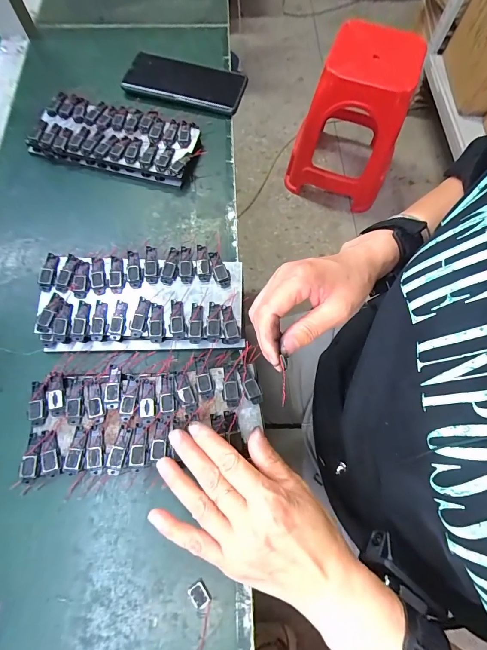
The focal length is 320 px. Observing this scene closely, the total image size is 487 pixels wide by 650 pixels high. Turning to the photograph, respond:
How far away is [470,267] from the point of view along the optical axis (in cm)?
20.1

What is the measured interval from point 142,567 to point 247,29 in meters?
2.08

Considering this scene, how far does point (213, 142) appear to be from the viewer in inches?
16.59

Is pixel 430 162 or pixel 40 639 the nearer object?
pixel 40 639

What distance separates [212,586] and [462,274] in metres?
0.30

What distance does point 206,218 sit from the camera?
1.255 feet

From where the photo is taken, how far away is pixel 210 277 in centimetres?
33.1

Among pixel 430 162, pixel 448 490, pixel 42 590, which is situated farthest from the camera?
pixel 430 162

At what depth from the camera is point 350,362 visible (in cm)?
36.4

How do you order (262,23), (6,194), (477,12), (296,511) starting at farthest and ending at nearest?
(262,23)
(477,12)
(6,194)
(296,511)

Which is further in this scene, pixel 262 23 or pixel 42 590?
pixel 262 23

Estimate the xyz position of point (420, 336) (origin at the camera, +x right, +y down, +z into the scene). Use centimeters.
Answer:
(12.6, 0.8, 22.9)

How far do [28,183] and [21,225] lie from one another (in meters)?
0.06

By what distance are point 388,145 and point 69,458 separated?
1218 millimetres

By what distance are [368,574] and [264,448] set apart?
4.39 inches

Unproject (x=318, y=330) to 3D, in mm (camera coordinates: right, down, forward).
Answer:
(60, 5, 261)

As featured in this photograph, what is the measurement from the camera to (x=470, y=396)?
0.630 feet

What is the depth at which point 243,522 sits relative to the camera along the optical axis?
0.23 meters

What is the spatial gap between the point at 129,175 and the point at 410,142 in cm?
146.6

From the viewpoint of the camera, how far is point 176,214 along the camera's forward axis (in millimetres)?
385

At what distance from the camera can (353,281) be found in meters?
0.27

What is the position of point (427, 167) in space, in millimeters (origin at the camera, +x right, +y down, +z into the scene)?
(747, -637, 1303)

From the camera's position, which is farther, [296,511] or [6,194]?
[6,194]
